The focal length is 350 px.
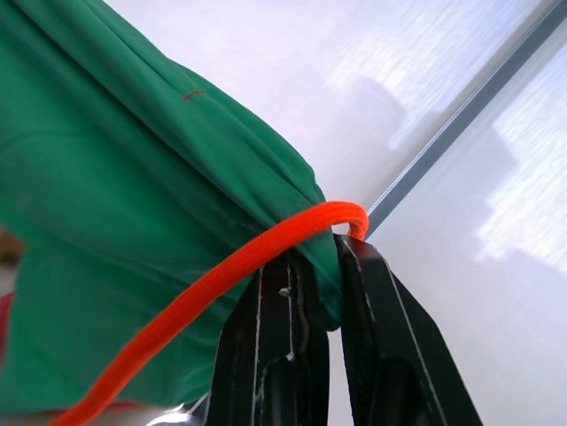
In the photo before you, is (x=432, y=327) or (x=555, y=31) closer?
(x=432, y=327)

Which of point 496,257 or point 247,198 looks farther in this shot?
point 496,257

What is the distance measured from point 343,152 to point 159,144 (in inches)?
25.64

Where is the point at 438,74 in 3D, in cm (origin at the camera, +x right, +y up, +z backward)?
(31.1, 27.2, -68.1)

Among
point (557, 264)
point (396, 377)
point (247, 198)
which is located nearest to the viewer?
point (396, 377)

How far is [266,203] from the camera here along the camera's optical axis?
0.084 meters

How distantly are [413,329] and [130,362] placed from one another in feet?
0.222

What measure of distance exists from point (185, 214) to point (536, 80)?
0.780 meters

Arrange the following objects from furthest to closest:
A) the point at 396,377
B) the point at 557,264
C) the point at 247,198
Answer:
the point at 557,264, the point at 247,198, the point at 396,377

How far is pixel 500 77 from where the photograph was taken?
26.38 inches

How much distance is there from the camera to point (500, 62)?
67.3cm

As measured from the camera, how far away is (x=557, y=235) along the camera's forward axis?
1.903 feet

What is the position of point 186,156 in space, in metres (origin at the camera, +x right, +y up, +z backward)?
(-0.024, 0.014, -0.087)

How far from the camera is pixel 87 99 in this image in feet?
0.333

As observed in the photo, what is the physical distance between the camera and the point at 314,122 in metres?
0.698

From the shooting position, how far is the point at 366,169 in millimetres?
727

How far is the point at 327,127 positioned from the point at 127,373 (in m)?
0.663

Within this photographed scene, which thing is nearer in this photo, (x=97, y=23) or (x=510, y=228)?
(x=97, y=23)

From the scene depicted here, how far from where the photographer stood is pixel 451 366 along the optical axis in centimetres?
6.1

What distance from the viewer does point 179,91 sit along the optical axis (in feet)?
0.299

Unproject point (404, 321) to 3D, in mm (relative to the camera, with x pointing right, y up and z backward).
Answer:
(23, -21, -66)

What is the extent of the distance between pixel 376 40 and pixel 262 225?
2.257ft

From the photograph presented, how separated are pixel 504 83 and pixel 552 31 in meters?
0.116
